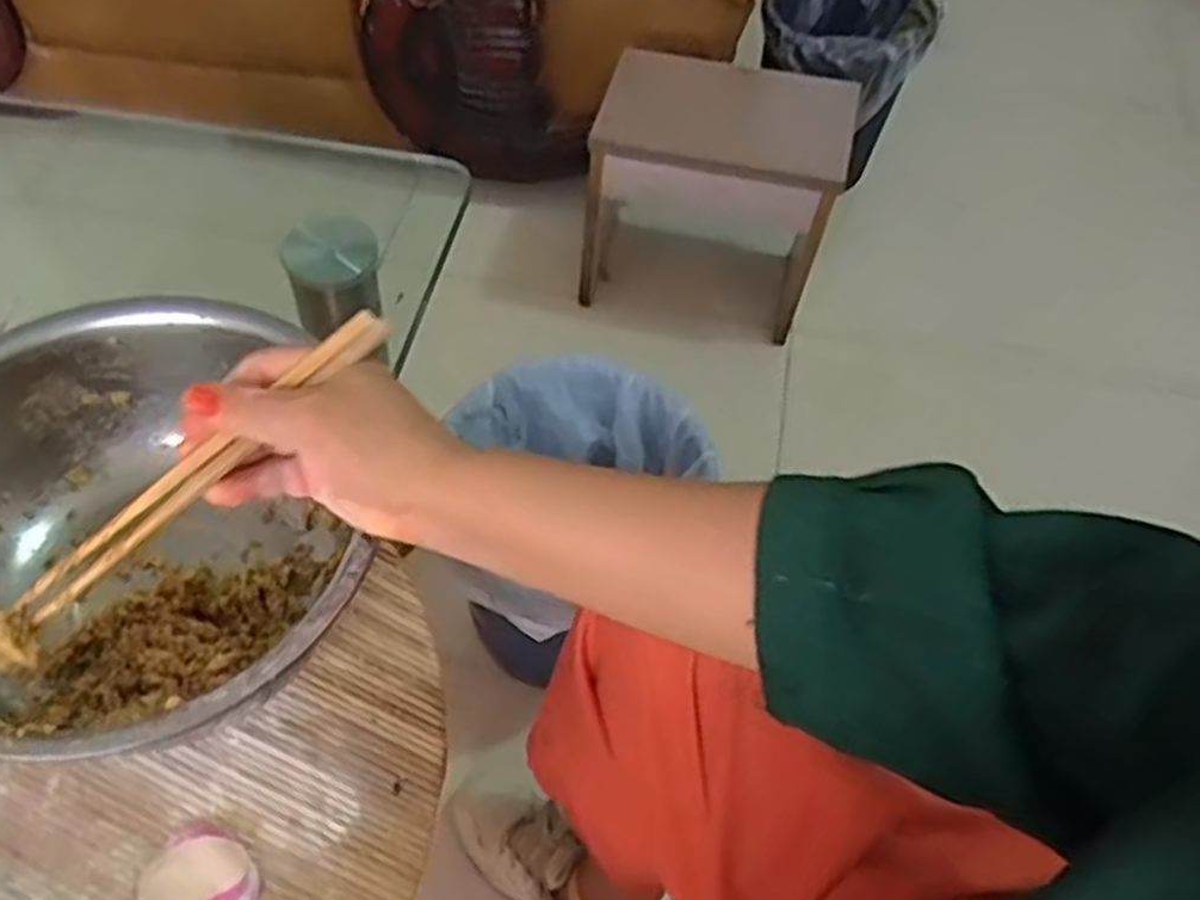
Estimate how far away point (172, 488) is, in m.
0.417
